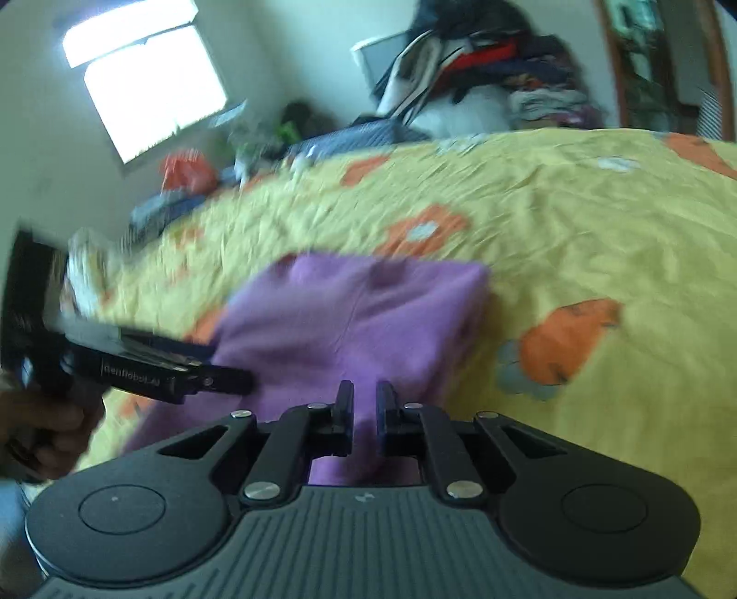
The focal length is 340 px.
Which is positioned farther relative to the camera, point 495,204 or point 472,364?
point 495,204

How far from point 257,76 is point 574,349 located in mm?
3282

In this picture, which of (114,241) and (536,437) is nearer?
(536,437)

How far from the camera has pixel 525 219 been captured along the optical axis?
0.296 meters

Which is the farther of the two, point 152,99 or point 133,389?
point 152,99

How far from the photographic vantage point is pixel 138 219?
121.8 cm

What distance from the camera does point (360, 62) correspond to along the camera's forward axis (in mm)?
2181

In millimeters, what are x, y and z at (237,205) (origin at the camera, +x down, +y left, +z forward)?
(-250, 307, 770)

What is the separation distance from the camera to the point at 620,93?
135.9 centimetres

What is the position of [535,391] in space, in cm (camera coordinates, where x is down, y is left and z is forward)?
(4.5, -9.3, 16.8)

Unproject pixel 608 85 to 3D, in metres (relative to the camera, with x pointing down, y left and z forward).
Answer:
(-1.364, -1.487, 1.360)

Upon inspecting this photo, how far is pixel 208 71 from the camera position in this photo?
2121 mm

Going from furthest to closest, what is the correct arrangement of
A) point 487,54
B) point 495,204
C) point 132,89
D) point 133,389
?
point 132,89 > point 487,54 > point 495,204 > point 133,389

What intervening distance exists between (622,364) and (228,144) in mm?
2779

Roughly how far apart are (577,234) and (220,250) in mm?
536

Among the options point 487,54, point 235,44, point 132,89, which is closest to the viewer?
point 487,54

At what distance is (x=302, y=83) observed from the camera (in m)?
2.602

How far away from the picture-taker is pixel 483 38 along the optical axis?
1.254m

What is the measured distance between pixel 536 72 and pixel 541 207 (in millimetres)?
1694

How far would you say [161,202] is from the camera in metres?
1.229

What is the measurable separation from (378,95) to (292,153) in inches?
54.35

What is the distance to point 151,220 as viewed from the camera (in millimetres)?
1136

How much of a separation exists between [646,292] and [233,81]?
124.17 inches
